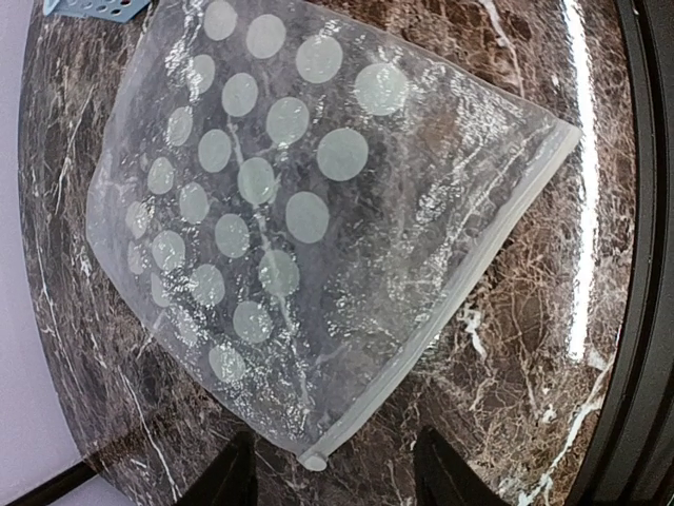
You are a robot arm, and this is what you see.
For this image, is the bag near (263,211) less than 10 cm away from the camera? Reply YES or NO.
NO
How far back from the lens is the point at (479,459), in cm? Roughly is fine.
19 cm
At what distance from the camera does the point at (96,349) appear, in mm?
357 mm
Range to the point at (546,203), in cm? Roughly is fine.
15 cm
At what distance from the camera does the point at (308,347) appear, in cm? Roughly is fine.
22 cm
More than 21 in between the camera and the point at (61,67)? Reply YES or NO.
NO
